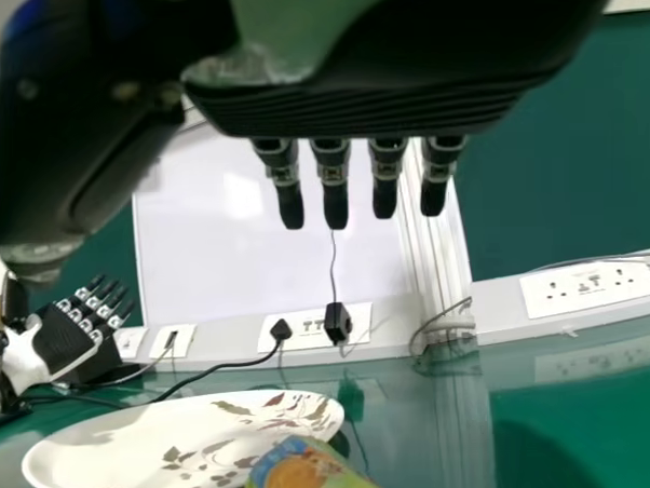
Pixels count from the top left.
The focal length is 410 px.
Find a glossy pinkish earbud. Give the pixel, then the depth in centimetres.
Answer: No glossy pinkish earbud in this image
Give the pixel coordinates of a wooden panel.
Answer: Not visible
Estimate the real-world distance between the spot at (193, 301) and the pale panel seen at (220, 271). In centimetres, please. Leave out the unit.
Answer: 9.6
